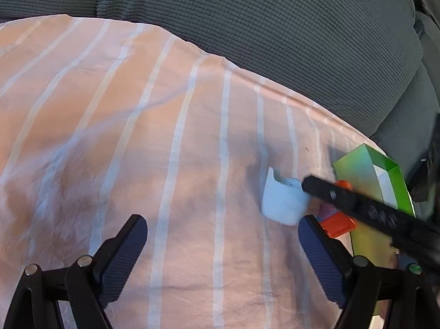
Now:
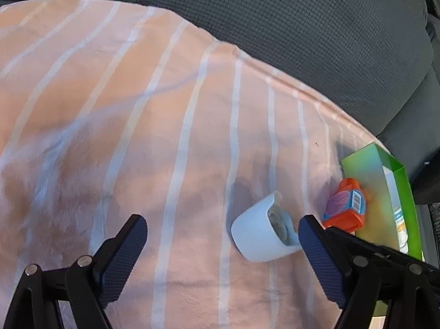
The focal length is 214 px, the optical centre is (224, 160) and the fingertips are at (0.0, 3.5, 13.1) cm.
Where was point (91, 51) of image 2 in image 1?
[84, 69]
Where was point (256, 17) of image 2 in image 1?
[242, 28]
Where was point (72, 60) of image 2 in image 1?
[67, 79]
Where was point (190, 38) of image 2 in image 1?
[178, 52]
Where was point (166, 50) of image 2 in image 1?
[156, 65]
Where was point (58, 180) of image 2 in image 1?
[58, 193]
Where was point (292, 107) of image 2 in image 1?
[282, 114]
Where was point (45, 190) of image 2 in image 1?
[45, 202]
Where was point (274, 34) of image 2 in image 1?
[260, 43]
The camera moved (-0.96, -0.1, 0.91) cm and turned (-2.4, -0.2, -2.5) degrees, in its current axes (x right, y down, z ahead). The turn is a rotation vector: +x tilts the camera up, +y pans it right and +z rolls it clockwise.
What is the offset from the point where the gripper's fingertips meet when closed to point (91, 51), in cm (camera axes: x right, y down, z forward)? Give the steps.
Same point in image 1: (84, 69)
Lens distortion: too large to triangulate
Depth by eye ≈ 16.4 cm
Right of the camera ≈ -13.4 cm
Down from the camera ≈ -11.0 cm
Offset = (right, down, depth) - fingertips = (-13.4, -11.0, 16.4) - (0.0, 3.5, 13.1) = (-13.4, -14.5, 3.3) cm
If I closed now, would that point be between the fingertips? no
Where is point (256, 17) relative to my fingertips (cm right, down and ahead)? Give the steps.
Same point in image 1: (242, 28)
Lens distortion: too large to triangulate
Depth by eye ≈ 24.7 cm
Right of the camera ≈ 4.5 cm
Down from the camera ≈ -19.8 cm
Offset = (right, down, depth) - fingertips = (4.5, -19.8, 24.7) - (0.0, 3.5, 13.1) = (4.5, -23.3, 11.6) cm
If I closed now, would that point be between the fingertips? no
